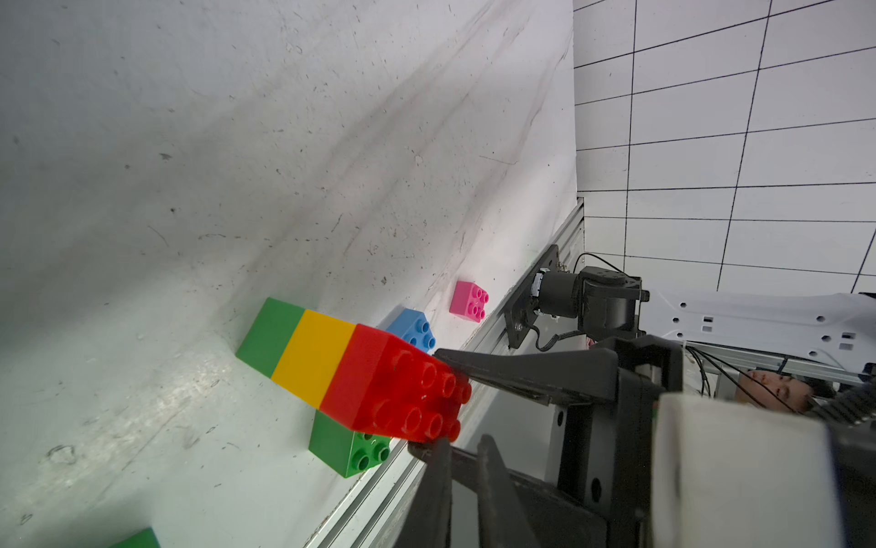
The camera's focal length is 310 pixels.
Prompt: Should you shift left or right to be lined up with the bottom green cube at x=351, y=451?
Response: left

Prompt: How far must I push the gripper forward so the fingertips line up with the bottom green cube at x=351, y=451? Roughly is fine. Spell it out.
Response: five centimetres

Prompt: How much should the hand move up or down, in its own frame, to line up with the bottom green cube at x=351, y=451? Roughly is fine. Spell it out.
Response: down: seven centimetres

